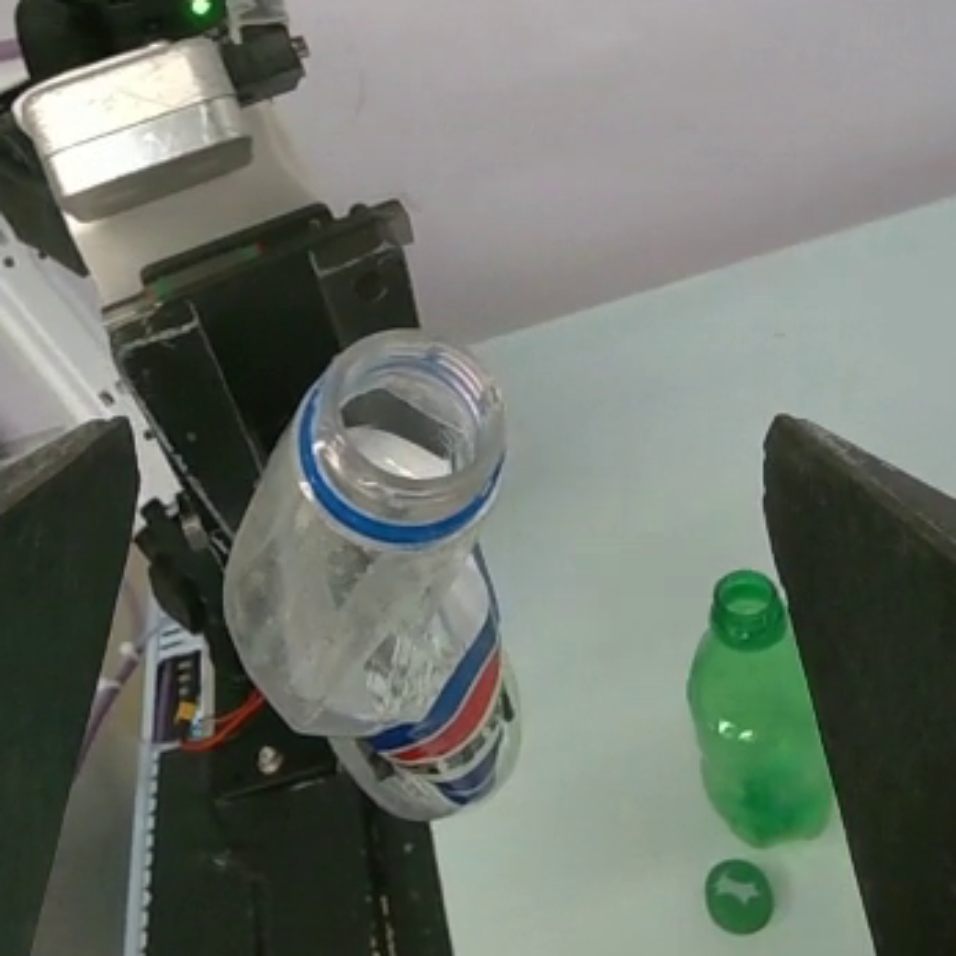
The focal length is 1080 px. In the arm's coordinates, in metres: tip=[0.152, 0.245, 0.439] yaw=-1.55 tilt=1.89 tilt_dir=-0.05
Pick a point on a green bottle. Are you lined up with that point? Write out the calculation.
Green bottle: pixel (764, 772)
Spot straight below the gripper: below the image
Gap right in the image ≈ 0.065 m
Gap up in the image ≈ 0.174 m
Image right, in the arm's axes = (cos(yaw), sin(yaw)) = (cos(-1.55), sin(-1.55)) = (0.021, -1.000)
Image up, in the arm's axes = (-sin(yaw), cos(yaw)) = (1.000, 0.021)
Move = gap right × image right + gap up × image up = 0.065 × (0.021, -1.000) + 0.174 × (1.000, 0.021) = (0.175, -0.061) m
New position = tip + move = (0.152, 0.245) + (0.175, -0.061) = (0.327, 0.184) m
Length of the move = √(0.175² + (-0.061)²) = 0.185 m
Lined up (within 0.02 m)? 0.185 ≥ 0.02, so no
